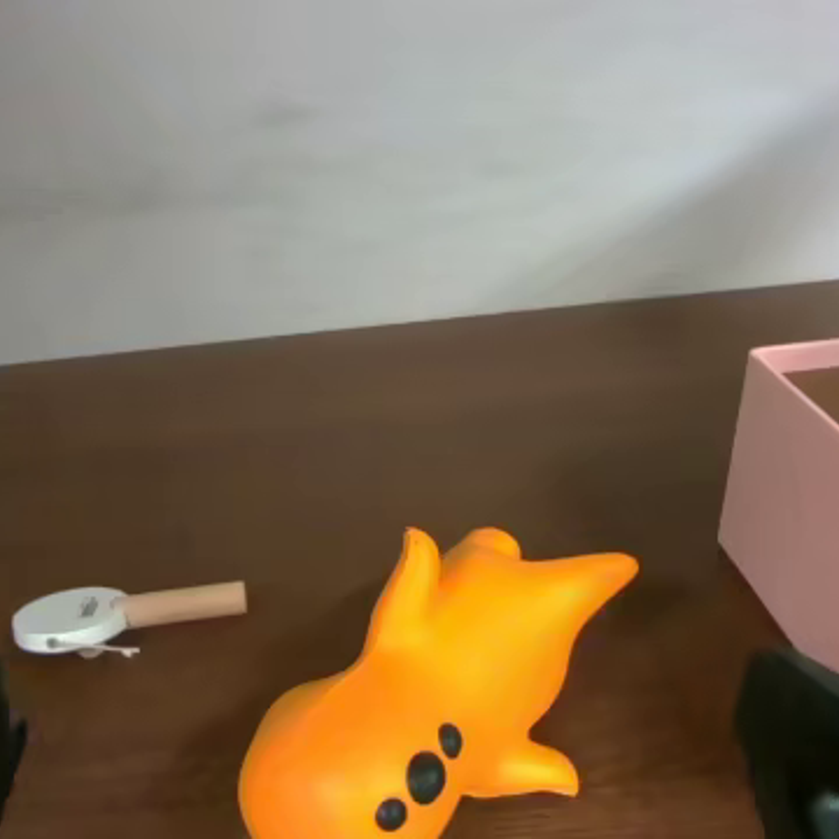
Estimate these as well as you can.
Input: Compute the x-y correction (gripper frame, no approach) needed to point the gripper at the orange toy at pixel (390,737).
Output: 0.002 m right; 0.102 m down.
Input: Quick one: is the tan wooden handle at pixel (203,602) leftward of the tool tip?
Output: yes
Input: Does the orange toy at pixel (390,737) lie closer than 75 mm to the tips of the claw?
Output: no
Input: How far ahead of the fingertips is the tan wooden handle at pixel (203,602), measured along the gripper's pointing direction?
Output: About 0.199 m.
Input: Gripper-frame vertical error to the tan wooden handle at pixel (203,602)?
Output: 0.151 m down.
